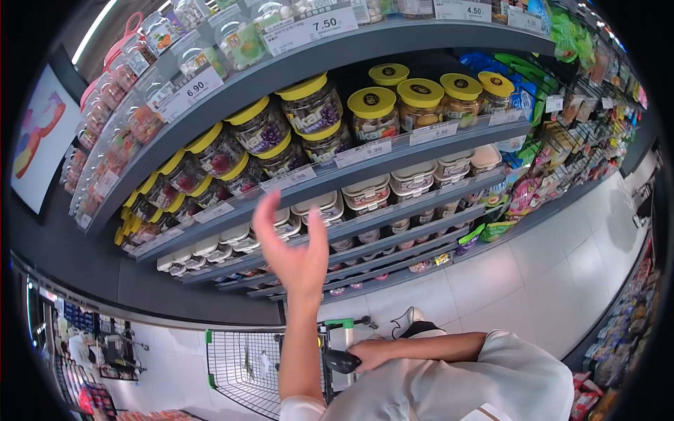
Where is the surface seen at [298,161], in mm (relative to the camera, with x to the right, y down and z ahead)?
(-73, -101, 371)

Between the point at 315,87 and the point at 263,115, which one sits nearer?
the point at 315,87

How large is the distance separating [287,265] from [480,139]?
43.0cm

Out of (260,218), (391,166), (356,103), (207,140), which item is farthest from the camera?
(391,166)

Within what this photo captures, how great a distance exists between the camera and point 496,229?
3.666 ft

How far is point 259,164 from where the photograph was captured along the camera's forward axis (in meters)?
0.38

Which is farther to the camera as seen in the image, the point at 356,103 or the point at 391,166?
the point at 391,166

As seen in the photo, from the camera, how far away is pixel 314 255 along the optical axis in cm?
26.1

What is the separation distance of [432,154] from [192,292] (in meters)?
1.00

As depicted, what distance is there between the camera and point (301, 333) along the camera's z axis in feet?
0.93

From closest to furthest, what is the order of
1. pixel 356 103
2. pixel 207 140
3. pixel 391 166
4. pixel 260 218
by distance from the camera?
pixel 260 218 → pixel 207 140 → pixel 356 103 → pixel 391 166

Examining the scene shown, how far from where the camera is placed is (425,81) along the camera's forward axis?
311 mm

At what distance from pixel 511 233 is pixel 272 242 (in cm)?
166.5

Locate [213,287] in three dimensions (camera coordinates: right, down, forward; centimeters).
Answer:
(-60.0, 32.4, 86.0)

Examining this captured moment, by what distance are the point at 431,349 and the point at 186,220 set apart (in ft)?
2.00

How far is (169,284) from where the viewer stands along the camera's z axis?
1.996ft

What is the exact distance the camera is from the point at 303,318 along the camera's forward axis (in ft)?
0.92

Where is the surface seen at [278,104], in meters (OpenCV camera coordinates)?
(-0.092, -0.174, 0.284)

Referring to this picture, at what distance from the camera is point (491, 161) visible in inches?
18.54

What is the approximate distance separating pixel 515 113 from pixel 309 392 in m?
0.69

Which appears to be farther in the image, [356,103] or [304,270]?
[356,103]

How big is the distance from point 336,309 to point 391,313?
0.41m

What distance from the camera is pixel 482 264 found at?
1309mm
